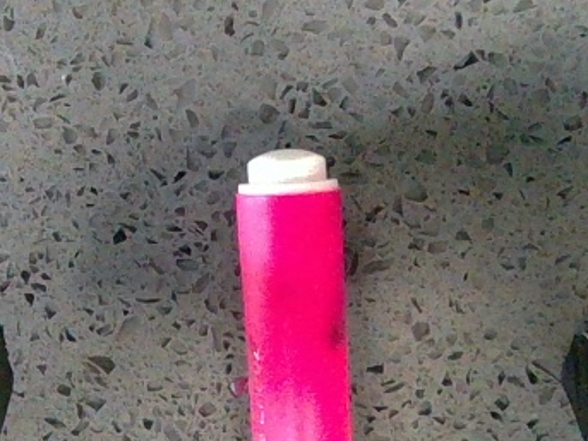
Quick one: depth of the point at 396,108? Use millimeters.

roughly 106 millimeters

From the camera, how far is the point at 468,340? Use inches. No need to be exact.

roughly 4 inches

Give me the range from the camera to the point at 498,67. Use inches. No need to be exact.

roughly 4 inches

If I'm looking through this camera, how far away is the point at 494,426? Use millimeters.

roughly 110 millimeters

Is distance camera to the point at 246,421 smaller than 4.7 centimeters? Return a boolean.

false

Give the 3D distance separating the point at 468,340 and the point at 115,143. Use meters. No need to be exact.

roughly 0.06 meters

